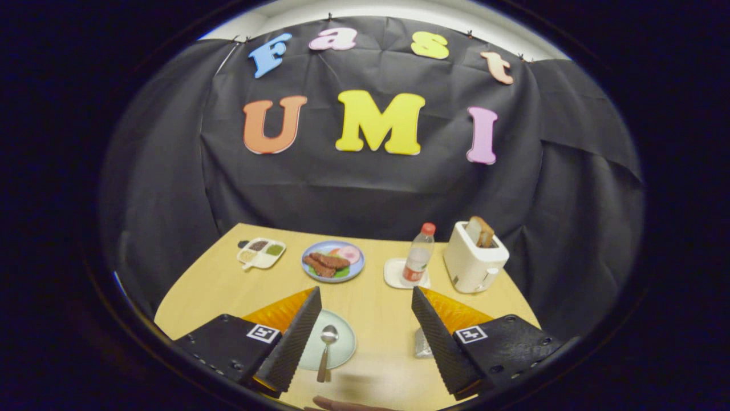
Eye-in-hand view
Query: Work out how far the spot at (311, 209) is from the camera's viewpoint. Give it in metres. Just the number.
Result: 0.808
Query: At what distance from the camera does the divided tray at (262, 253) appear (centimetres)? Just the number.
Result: 54.2
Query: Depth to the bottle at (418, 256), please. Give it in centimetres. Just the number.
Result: 41.9
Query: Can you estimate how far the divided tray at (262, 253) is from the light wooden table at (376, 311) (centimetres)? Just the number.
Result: 43.6
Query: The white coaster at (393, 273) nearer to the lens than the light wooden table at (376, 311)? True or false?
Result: False
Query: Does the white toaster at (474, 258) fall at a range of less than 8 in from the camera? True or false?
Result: False
